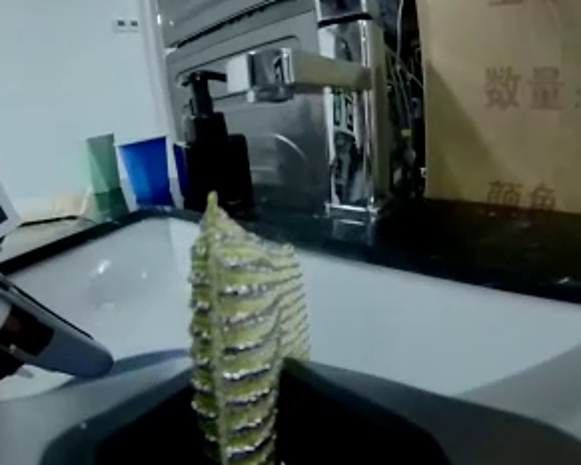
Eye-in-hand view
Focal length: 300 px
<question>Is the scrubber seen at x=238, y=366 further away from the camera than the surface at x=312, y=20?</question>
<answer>Nope</answer>
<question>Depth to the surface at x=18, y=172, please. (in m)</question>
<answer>~1.445 m</answer>
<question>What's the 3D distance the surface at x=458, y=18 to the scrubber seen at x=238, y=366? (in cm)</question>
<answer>~26.9 cm</answer>
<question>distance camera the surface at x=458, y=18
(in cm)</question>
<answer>~18.7 cm</answer>
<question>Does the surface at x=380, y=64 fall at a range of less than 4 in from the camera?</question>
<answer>Nope</answer>
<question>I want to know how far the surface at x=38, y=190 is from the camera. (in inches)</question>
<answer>~62.1 in</answer>
